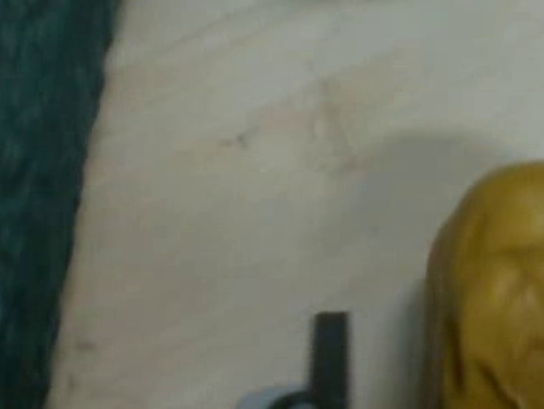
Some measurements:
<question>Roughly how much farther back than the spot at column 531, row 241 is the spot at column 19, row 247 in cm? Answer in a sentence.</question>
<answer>Subtracting the depth of the spot at column 531, row 241 from that of the spot at column 19, row 247 gives 3.0 centimetres.</answer>
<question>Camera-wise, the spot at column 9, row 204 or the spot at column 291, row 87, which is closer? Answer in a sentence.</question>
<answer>Comparing the spot at column 9, row 204 with the spot at column 291, row 87, the nearer to the camera is the spot at column 9, row 204.</answer>
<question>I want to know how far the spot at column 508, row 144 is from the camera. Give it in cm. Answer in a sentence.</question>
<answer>The depth of the spot at column 508, row 144 is 23.2 centimetres.</answer>
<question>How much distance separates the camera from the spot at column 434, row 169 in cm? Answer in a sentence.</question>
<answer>The spot at column 434, row 169 appears at a camera distance of 23.2 centimetres.</answer>
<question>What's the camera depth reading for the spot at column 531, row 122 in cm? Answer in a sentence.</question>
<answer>The estimated depth of the spot at column 531, row 122 from the camera is 23.3 centimetres.</answer>
